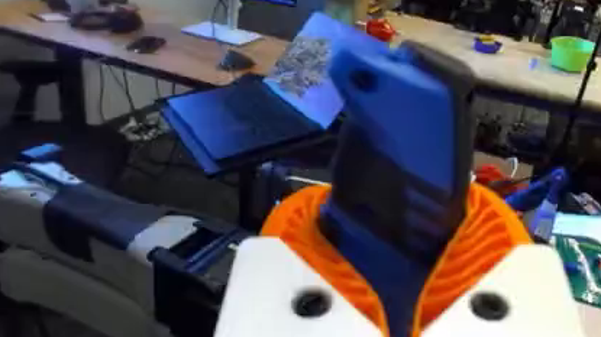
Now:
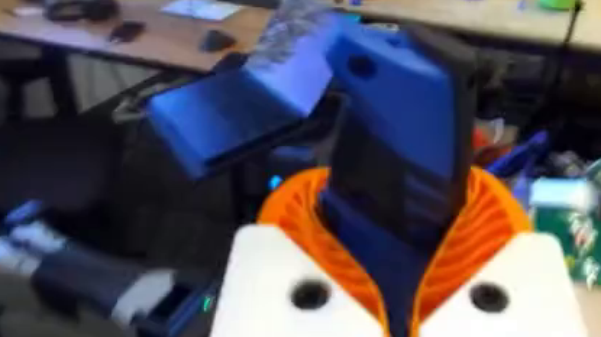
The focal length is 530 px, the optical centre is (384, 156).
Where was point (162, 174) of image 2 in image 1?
[160, 197]
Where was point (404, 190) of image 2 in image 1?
moved
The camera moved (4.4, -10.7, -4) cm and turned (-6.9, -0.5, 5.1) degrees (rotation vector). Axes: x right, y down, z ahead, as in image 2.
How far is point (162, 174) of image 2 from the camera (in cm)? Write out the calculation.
In image 1: (160, 197)
Lens distortion: small
Corrected for the turn = (160, 197) rotated by (6.9, 0.5, -5.1) degrees = (168, 153)
Disparity in y = 153 - 174 = -21 px
Pixels from centre = 153 - 156 = -3 px
Depth = (focal length × move down - pixels from centre × move ahead) / disparity = (530 × (-10.7) - (-3) × (-4)) / (-21) = (-5671 - 12) / (-21) = -5683 / (-21) = 270.6 cm
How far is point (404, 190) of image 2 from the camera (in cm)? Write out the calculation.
In image 1: it moved, so can't triangulate
Depth by eye ≈ 16.1 cm
